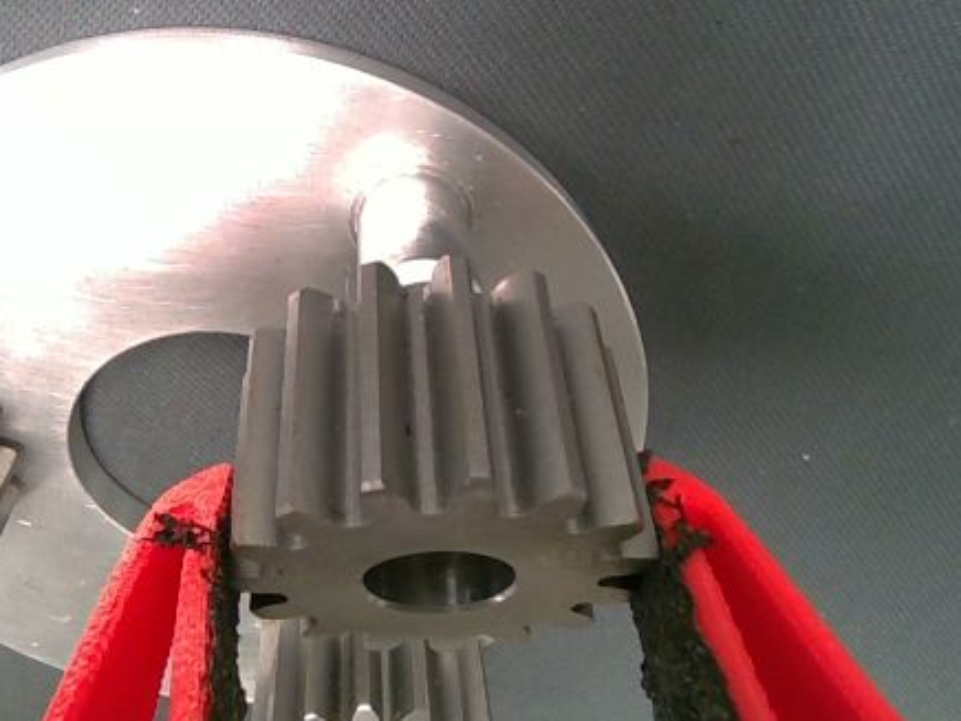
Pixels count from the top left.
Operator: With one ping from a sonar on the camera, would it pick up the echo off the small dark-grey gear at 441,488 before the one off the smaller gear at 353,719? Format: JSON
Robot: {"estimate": "yes"}
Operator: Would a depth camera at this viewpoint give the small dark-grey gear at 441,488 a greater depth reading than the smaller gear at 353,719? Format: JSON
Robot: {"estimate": "no"}
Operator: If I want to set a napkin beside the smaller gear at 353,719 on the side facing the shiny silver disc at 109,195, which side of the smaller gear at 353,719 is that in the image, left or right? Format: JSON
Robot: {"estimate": "left"}
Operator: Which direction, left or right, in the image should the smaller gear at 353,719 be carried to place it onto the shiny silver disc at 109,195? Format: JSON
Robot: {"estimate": "left"}
